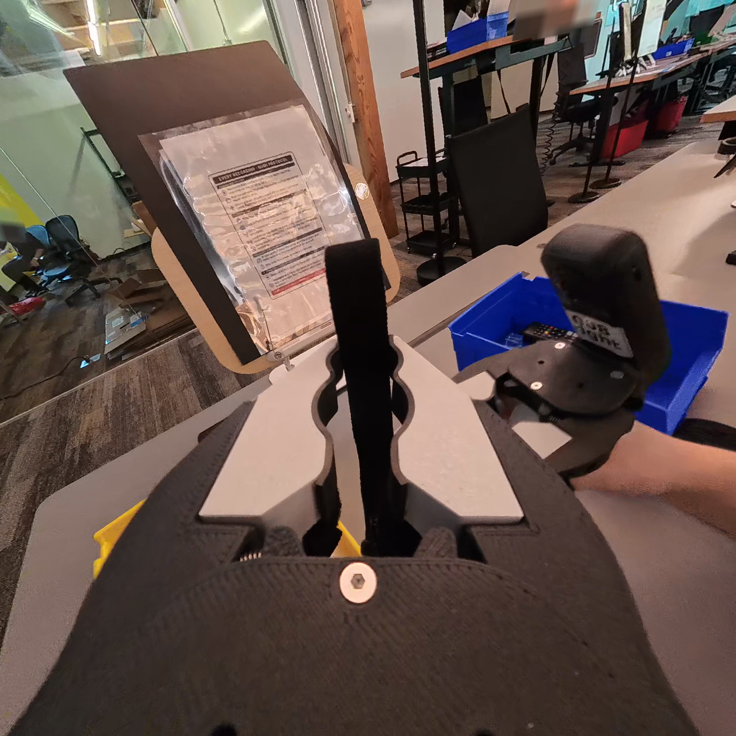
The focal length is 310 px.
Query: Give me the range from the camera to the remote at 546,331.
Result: approx. 55.8 centimeters
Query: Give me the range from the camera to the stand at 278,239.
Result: approx. 46.1 centimeters
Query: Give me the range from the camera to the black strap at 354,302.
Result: approx. 11.7 centimeters
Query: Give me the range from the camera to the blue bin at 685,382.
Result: approx. 38.6 centimeters
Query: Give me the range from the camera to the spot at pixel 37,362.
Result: approx. 292.1 centimeters
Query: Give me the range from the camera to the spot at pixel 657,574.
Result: approx. 29.7 centimeters
